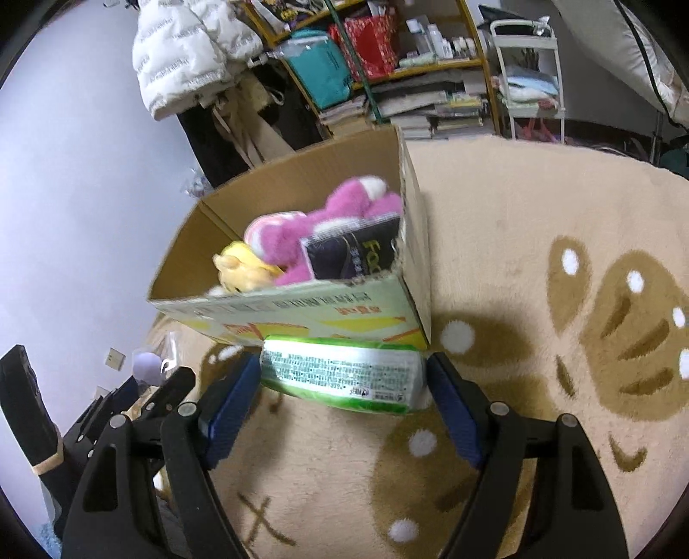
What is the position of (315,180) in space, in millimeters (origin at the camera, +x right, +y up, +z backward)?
(-27, 100, -239)

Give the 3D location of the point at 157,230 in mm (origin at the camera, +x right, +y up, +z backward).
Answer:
(-853, 253, -987)

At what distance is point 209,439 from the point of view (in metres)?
0.063

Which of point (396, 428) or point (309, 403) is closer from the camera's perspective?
point (396, 428)

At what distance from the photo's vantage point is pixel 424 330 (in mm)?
165

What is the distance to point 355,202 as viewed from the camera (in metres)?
0.168

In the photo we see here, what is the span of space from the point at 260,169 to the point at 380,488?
0.975 feet

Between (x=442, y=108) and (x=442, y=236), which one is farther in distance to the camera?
(x=442, y=108)

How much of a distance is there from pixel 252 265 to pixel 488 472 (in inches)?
8.24

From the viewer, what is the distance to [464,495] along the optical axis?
12.5 centimetres

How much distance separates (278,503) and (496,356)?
0.717ft

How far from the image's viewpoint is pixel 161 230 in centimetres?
100.3

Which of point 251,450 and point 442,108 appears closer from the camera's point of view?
point 251,450

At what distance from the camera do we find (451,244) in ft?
0.780

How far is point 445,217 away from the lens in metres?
0.258

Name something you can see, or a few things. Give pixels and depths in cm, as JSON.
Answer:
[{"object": "beige rug", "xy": [538, 215], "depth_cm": 20.8}, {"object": "yellow plush", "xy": [241, 271], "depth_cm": 21.5}, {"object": "pink plush", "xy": [327, 224], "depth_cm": 16.5}, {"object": "green-and-white tissue pack", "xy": [345, 374], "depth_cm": 9.8}]

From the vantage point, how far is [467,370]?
0.569 feet

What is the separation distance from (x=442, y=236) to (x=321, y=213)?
0.444 ft
